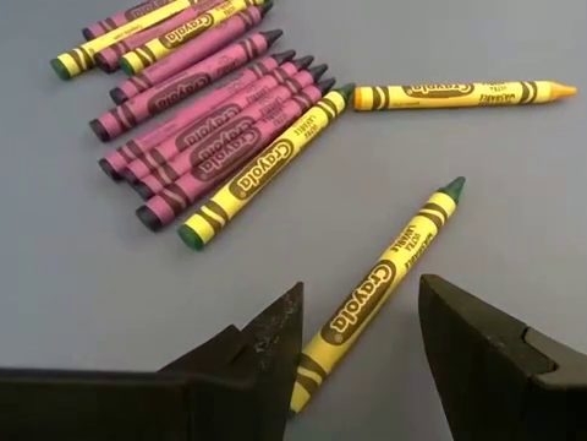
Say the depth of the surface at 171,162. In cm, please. 13.2 cm
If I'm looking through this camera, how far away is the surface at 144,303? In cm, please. 11.2 cm
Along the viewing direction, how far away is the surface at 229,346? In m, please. 0.066 m
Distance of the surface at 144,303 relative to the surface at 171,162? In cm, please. 4.7 cm
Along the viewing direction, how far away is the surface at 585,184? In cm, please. 13.3 cm
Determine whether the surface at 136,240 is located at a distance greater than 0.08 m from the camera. Yes
